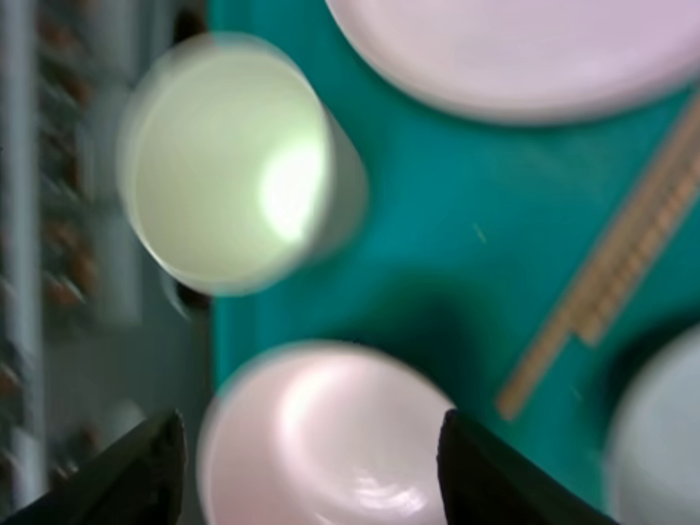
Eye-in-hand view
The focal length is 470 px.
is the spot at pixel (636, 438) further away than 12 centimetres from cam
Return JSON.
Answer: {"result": true}
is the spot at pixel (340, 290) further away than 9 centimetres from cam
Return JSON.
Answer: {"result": true}
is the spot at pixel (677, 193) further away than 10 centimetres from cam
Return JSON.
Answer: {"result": true}
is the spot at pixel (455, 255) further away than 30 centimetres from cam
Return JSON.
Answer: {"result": false}
